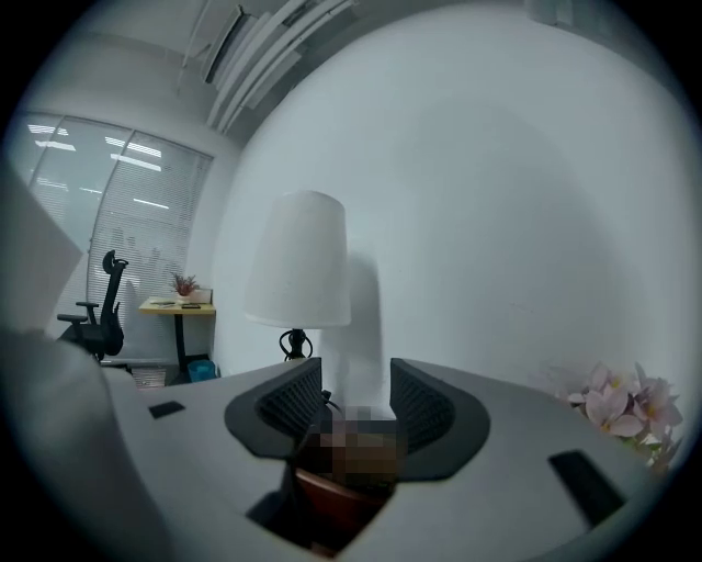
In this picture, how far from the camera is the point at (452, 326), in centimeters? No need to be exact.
20cm
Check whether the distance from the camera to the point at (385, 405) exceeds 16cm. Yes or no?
yes
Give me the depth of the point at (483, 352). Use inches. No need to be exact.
7in
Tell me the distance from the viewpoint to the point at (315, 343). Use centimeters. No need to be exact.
36cm
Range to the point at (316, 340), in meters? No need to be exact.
0.36m
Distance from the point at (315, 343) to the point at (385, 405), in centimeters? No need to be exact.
20cm
